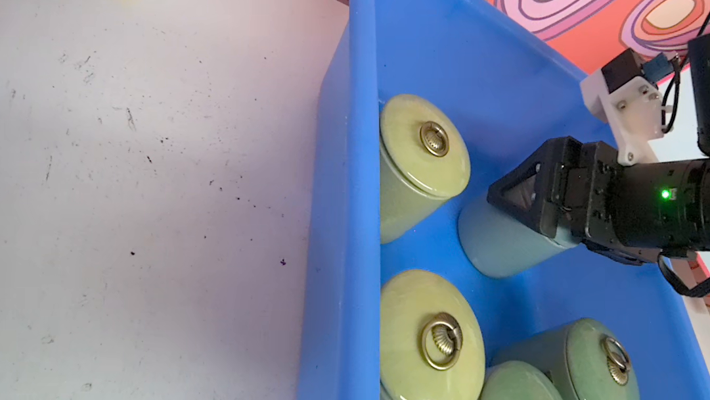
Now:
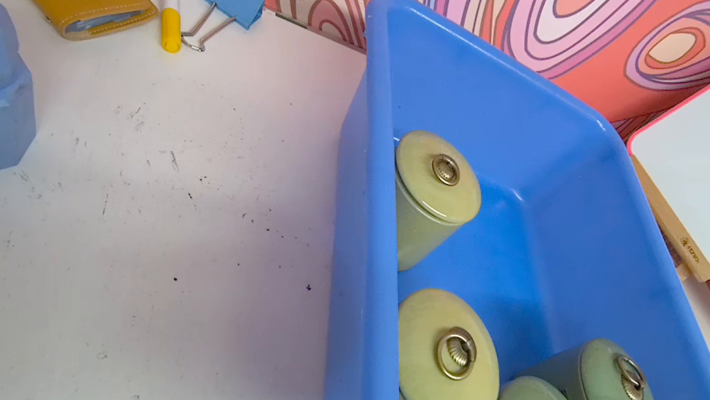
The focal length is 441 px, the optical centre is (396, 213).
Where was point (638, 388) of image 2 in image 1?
[623, 370]
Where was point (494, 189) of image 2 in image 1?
[483, 157]
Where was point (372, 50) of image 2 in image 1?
[355, 0]
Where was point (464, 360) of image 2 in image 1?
[450, 349]
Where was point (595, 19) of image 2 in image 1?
out of view
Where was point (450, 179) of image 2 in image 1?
[439, 149]
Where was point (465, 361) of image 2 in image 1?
[451, 349]
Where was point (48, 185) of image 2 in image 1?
out of view
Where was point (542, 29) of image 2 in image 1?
out of view
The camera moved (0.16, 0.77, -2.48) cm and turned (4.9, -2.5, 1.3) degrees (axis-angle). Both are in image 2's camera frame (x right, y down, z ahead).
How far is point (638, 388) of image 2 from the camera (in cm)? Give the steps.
Match in image 1: (623, 370)
Lens distortion: small, but non-square pixels can throw off triangulation
Estimated depth ≈ 32.4 cm
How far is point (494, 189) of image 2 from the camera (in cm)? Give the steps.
Match in image 1: (483, 157)
Lens distortion: small
With the camera's turn undone = (483, 157) rotated by (-4.9, 2.5, -1.3) degrees = (502, 192)
Disparity in x = 502 - 494 = 8 px, too small to triangulate
Estimated depth ≈ 52.5 cm
